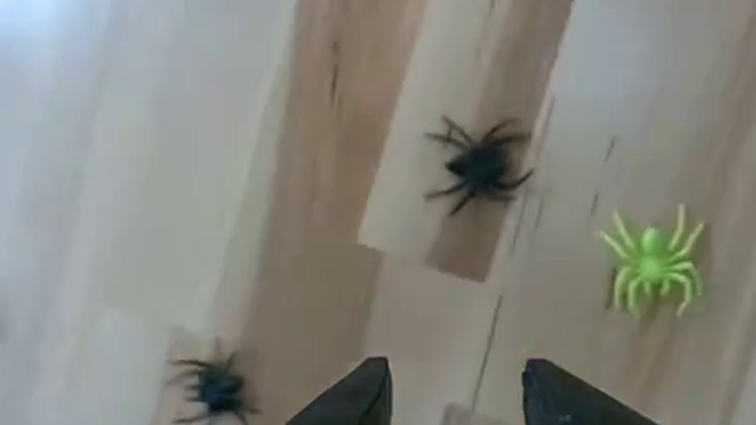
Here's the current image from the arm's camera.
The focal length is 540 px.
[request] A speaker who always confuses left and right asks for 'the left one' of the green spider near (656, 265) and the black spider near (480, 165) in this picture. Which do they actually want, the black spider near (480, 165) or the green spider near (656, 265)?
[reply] the green spider
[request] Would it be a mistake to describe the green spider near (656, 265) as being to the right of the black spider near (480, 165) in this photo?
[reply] no
